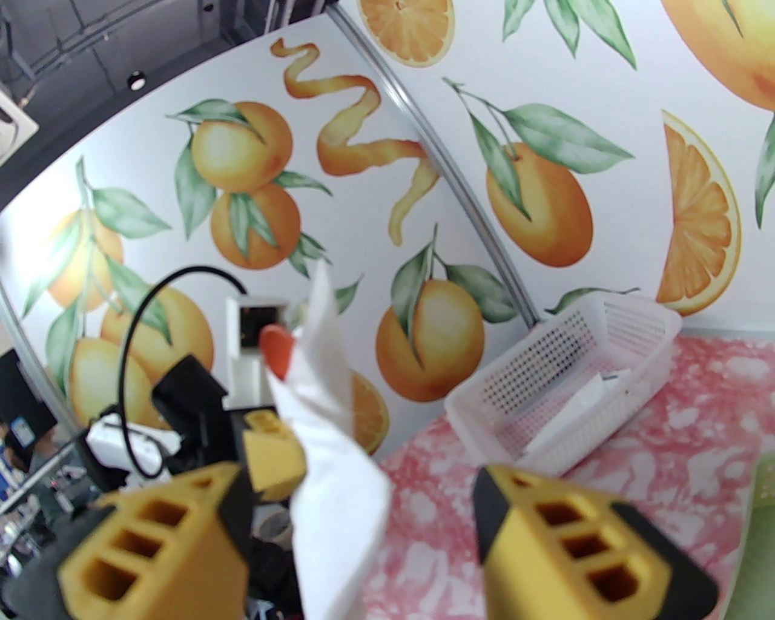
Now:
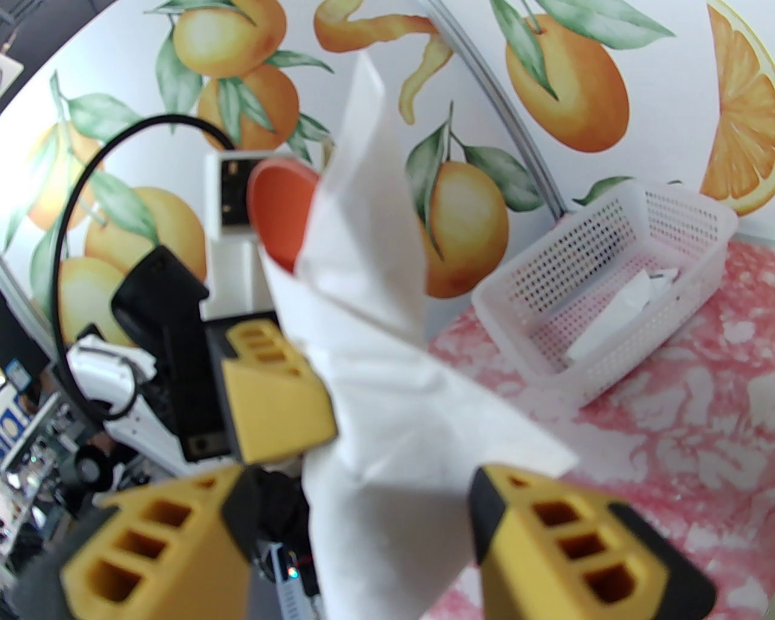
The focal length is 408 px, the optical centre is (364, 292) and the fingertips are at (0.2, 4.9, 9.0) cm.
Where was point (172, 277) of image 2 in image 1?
[199, 379]
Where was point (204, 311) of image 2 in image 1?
[226, 404]
